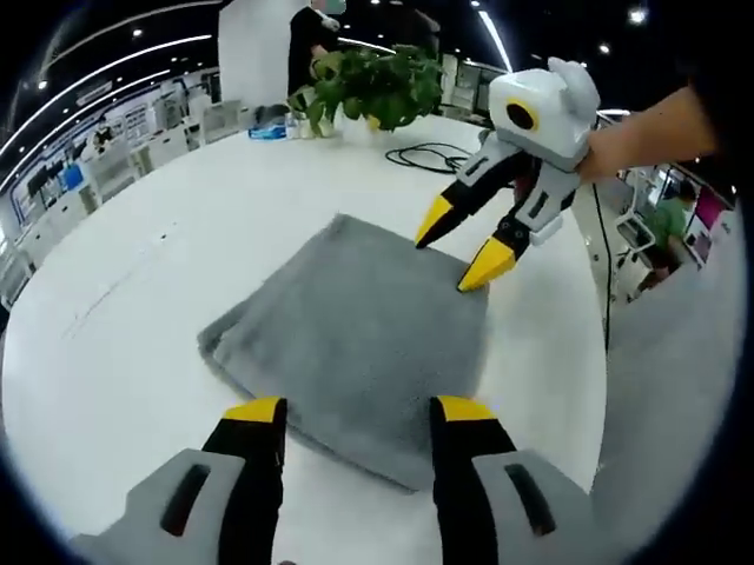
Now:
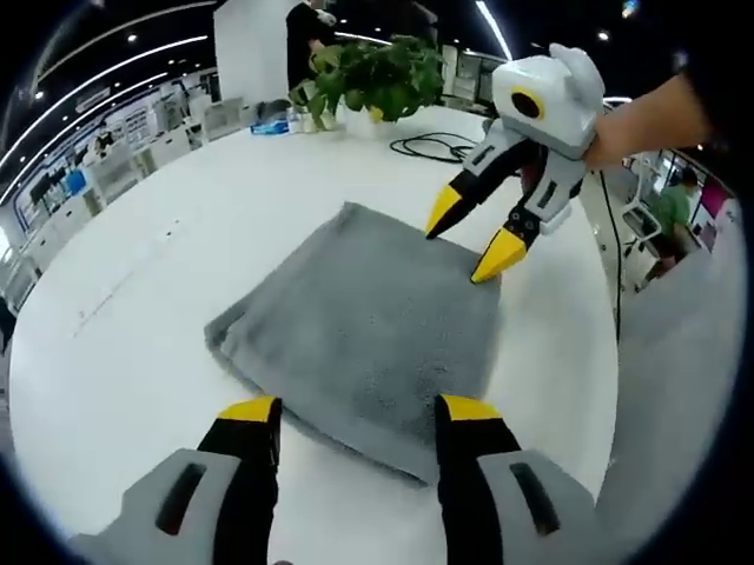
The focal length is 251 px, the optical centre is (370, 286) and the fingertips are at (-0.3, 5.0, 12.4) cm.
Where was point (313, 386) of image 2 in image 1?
[309, 390]
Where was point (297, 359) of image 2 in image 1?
[293, 364]
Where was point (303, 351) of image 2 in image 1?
[298, 356]
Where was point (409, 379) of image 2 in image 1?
[402, 384]
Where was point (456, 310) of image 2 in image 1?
[445, 317]
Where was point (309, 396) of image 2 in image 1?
[304, 401]
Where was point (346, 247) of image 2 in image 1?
[341, 255]
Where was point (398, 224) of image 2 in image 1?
[389, 234]
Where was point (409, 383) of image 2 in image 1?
[402, 387]
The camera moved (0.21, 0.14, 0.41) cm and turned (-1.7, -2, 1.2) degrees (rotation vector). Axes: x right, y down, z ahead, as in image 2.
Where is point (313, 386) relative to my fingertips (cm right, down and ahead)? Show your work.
In image 1: (309, 390)
Lens distortion: small
With the camera's turn undone = (309, 390) rotated by (1.7, 2, -1.2) degrees = (321, 382)
Disparity in x = 321 - 313 = 8 px, too small to triangulate
Depth ~ 13.4 cm
Right of the camera ~ -3.2 cm
Down from the camera ~ 5.7 cm
Offset = (right, down, depth) - fingertips = (-3.2, 5.7, 13.4) - (-0.3, 5.0, 12.4) = (-2.9, 0.7, 1.0) cm
If I closed now, would that point be between the fingertips? maybe
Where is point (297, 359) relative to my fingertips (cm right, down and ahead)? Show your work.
In image 1: (293, 364)
Lens distortion: small
With the camera's turn undone = (293, 364) rotated by (1.7, 2, -1.2) degrees = (305, 357)
Disparity in x = 305 - 297 = 8 px, too small to triangulate
Depth ~ 14.4 cm
Right of the camera ~ -4.4 cm
Down from the camera ~ 4.4 cm
Offset = (right, down, depth) - fingertips = (-4.4, 4.4, 14.4) - (-0.3, 5.0, 12.4) = (-4.1, -0.6, 2.0) cm
If I closed now, would that point be between the fingertips? no
